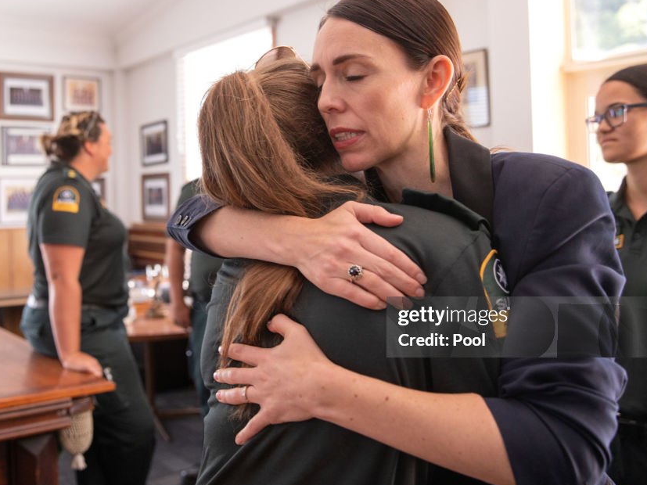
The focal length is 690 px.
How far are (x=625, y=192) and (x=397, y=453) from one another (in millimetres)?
1667

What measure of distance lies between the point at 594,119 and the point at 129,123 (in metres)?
7.00

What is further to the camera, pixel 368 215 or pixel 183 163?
pixel 183 163

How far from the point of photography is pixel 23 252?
7395mm

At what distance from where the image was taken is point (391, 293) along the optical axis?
0.94m

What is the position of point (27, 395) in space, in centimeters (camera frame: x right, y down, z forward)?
(-92, 47, 211)

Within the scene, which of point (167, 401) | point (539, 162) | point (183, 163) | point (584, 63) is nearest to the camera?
point (539, 162)

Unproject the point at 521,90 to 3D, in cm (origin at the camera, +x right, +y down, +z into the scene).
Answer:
(105, -81, 366)

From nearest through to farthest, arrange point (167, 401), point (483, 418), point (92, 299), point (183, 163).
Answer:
point (483, 418), point (92, 299), point (167, 401), point (183, 163)

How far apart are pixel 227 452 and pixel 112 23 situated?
7.70 metres

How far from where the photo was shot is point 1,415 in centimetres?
204

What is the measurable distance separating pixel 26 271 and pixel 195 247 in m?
6.83

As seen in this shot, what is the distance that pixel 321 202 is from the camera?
44.2 inches

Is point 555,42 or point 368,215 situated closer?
point 368,215

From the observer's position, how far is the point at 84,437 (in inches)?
91.4

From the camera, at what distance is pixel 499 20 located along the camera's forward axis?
3737 mm

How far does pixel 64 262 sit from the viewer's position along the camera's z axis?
267 cm

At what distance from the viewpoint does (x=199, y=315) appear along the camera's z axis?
3493mm

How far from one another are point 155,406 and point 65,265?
2387mm

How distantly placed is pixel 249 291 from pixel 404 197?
11.0 inches

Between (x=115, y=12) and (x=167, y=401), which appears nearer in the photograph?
(x=167, y=401)

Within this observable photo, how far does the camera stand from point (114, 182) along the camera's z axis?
8.51 meters

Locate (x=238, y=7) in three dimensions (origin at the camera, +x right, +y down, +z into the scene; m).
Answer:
(-0.76, -2.09, 6.08)
